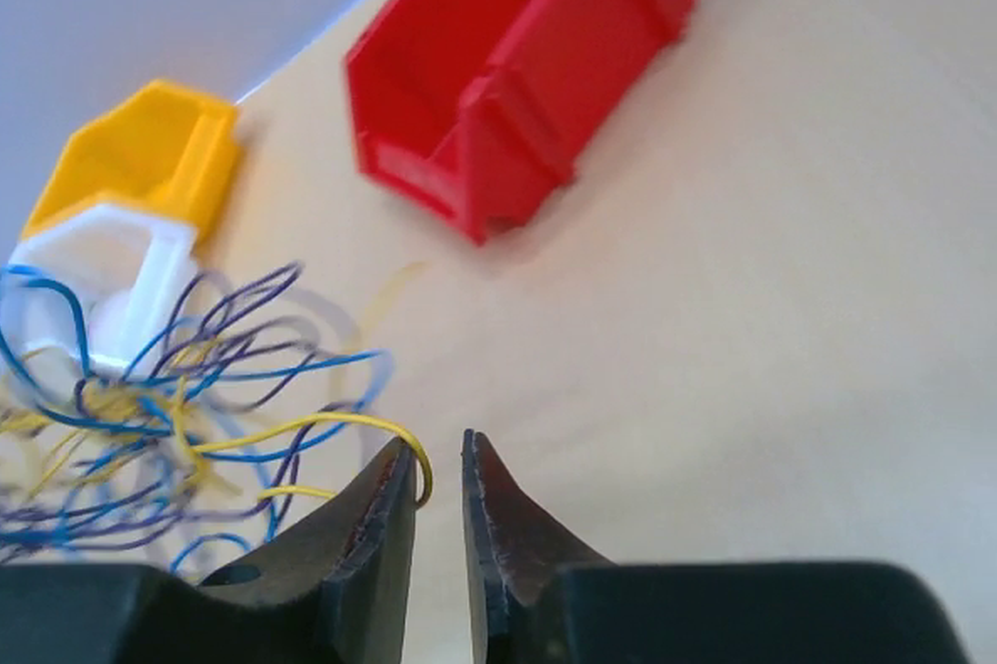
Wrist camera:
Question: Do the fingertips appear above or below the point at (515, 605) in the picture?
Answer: above

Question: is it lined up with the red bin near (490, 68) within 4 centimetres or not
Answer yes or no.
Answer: yes

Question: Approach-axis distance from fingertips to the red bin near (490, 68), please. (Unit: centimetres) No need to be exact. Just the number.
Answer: 19

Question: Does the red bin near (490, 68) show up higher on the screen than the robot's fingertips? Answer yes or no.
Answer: yes

